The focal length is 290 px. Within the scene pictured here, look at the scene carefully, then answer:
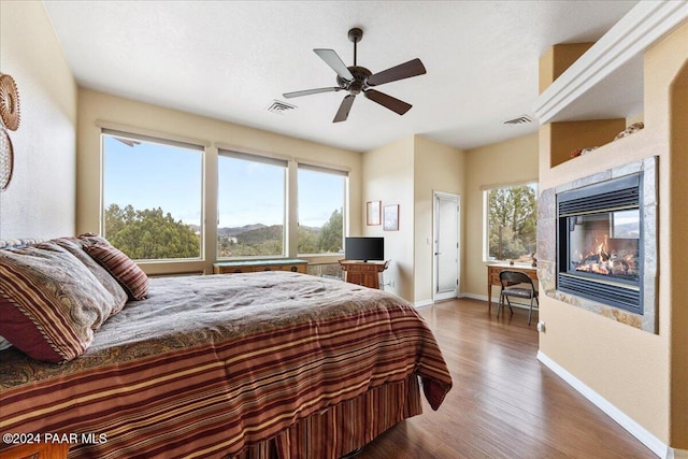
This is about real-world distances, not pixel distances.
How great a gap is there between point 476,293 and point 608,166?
389 cm

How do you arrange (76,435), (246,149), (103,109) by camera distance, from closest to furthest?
(76,435) → (103,109) → (246,149)

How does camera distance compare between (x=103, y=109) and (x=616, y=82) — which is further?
(x=103, y=109)

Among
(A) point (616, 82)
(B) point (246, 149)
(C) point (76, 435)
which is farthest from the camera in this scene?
(B) point (246, 149)

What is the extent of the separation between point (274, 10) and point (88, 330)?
2325 millimetres

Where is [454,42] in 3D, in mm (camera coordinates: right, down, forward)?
(948, -1610, 2494)

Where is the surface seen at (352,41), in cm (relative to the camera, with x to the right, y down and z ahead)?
(7, -160, 246)

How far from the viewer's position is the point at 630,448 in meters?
1.64

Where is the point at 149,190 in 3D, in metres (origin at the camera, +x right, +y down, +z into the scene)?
(-2.54, -0.51, 3.79)

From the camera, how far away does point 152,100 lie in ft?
11.8

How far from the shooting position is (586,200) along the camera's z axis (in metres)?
2.22

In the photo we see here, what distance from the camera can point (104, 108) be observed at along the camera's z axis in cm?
341

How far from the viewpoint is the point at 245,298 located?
1763 mm

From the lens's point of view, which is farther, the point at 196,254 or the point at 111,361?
the point at 196,254

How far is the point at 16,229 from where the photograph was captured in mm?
1801

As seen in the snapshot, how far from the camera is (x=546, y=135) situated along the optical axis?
107 inches

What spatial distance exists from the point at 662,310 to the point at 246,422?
2.20 metres

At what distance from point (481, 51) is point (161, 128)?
3807mm

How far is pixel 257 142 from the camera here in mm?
4555

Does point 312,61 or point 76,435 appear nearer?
point 76,435

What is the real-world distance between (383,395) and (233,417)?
0.91m

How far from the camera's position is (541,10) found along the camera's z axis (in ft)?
7.02

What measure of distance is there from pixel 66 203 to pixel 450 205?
5464 millimetres
